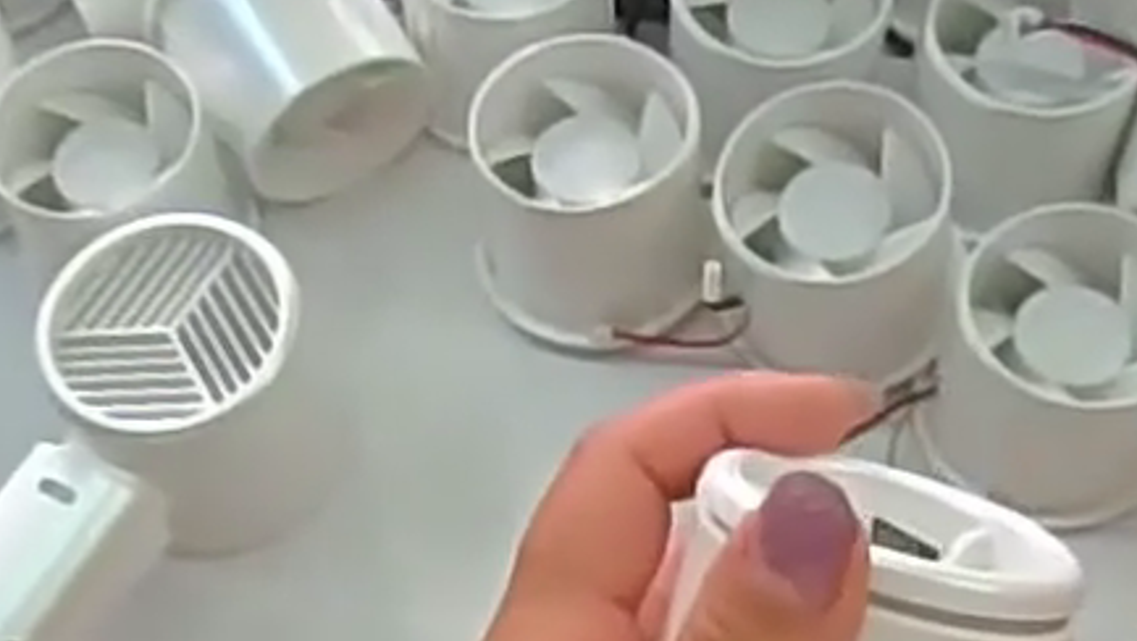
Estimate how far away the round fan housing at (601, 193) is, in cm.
42.5
